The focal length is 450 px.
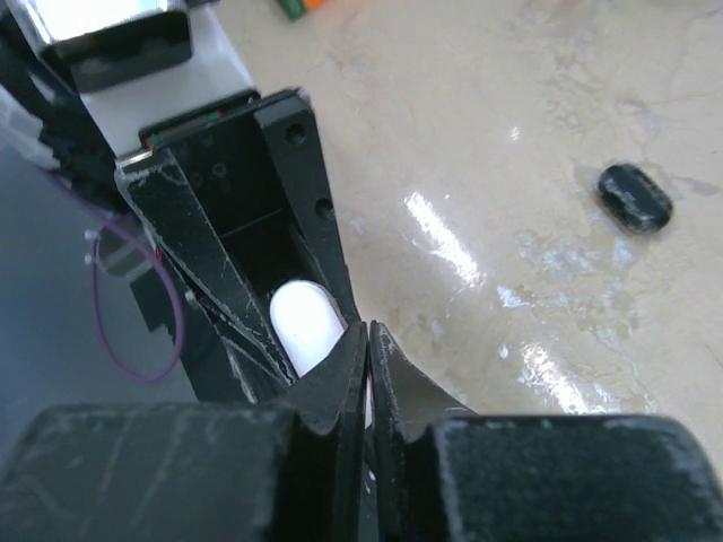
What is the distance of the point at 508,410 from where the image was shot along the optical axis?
0.359 meters

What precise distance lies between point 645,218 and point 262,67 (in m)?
0.448

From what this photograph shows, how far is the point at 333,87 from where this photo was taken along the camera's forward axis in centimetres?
50.0

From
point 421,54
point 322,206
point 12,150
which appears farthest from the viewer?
point 12,150

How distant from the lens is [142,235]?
1.595 ft

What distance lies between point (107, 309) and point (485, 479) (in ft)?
1.741

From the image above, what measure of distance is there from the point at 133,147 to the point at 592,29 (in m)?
0.466

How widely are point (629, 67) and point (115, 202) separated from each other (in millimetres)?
497

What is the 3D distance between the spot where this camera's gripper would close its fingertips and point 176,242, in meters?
0.078

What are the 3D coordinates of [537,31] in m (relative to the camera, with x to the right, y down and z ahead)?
(0.175, -0.259, 0.461)

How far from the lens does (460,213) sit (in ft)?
1.374

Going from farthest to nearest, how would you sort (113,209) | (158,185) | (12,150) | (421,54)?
(12,150)
(421,54)
(113,209)
(158,185)

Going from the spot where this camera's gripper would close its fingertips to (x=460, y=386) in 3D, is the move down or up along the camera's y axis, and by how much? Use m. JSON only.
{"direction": "down", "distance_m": 0.073}

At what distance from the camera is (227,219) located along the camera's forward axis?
193 millimetres

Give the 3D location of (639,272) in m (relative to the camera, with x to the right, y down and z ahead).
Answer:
(0.224, -0.004, 0.366)

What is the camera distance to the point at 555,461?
0.102ft

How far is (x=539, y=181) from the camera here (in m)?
0.411

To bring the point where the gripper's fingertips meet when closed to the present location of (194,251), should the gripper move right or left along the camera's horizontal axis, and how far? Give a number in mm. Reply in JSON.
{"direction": "left", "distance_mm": 65}

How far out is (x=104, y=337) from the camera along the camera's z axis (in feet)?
1.525

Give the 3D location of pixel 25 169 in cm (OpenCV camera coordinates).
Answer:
(-45.1, -14.1, 57.3)

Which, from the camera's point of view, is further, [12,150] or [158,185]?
[12,150]

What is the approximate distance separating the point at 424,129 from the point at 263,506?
463 millimetres

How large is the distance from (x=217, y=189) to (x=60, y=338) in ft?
1.366

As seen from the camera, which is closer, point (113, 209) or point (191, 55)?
point (191, 55)

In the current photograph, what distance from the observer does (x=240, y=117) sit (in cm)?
16.7

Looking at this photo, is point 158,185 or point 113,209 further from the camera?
point 113,209

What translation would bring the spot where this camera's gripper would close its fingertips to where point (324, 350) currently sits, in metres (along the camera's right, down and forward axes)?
(-0.016, 0.010, 0.021)
